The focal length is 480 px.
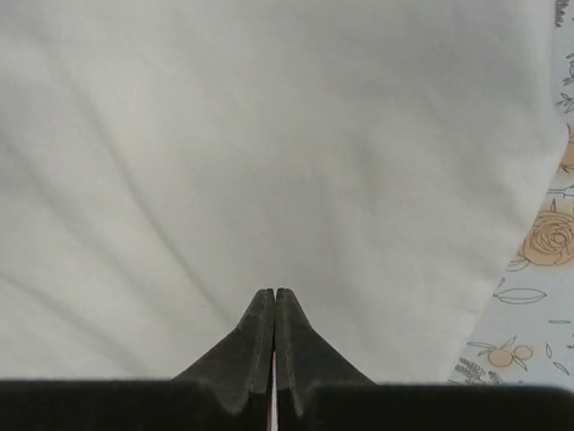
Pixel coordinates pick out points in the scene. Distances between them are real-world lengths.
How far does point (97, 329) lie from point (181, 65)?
172 millimetres

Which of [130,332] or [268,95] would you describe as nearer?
[268,95]

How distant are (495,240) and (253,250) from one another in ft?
0.379

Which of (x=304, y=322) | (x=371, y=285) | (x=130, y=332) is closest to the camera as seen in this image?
(x=304, y=322)

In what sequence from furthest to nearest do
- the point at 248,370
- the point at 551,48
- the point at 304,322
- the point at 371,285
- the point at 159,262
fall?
1. the point at 159,262
2. the point at 371,285
3. the point at 551,48
4. the point at 304,322
5. the point at 248,370

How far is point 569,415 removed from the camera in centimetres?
3.2

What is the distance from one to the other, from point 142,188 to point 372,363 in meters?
0.153

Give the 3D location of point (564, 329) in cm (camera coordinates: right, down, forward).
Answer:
(13.2, 5.4, 22.4)

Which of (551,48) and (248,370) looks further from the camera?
(551,48)

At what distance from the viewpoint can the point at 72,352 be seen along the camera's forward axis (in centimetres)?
30.6

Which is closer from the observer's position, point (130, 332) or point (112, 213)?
point (112, 213)

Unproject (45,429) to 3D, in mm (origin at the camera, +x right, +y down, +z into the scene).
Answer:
(-16, 14, 31)

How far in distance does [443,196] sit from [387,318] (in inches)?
2.74

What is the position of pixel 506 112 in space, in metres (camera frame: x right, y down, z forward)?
(0.089, -0.042, 0.196)

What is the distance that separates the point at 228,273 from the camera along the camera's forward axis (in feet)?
0.833

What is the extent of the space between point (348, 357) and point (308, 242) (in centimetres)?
7.0

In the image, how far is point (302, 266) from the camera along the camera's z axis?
0.243 m

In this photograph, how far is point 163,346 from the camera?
284 mm

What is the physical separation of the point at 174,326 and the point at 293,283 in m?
0.081

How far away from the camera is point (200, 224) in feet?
0.810

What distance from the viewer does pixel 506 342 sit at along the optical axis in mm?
233

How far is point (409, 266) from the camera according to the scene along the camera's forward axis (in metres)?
0.230

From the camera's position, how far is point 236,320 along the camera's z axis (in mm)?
264
